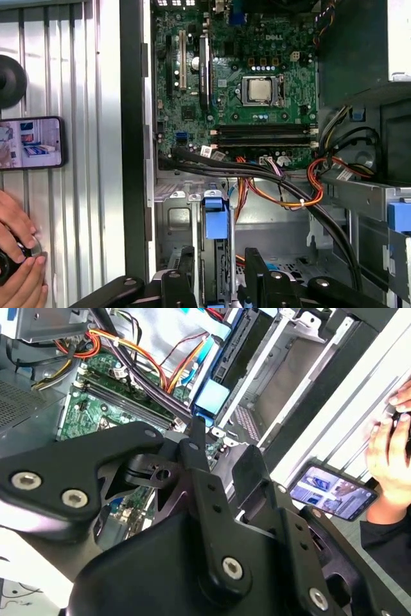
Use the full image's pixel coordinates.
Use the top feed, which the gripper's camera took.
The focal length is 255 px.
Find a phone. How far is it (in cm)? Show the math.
Pixel: (31, 142)
Endpoints: (30, 117), (33, 168)
Apparent size = sqrt((33 - 30)^2 + (168 - 117)^2) = 51 px
True size ≈ 7.8 cm
Distance = focal length * true size / apparent size = 255 * 7.8 / 51 = 39.0 cm
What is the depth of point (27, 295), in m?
0.364
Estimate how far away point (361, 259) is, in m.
0.300
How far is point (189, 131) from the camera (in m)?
0.383
